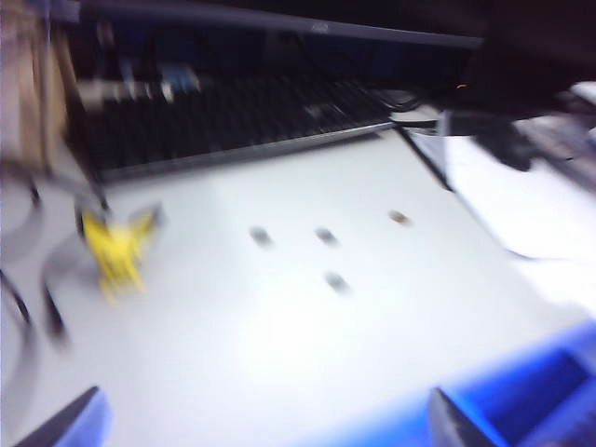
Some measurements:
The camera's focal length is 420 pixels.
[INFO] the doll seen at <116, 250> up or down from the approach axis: down
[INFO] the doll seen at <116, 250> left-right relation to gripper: left
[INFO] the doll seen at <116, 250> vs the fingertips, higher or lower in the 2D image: higher
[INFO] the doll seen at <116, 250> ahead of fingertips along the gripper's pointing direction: 20.5 cm
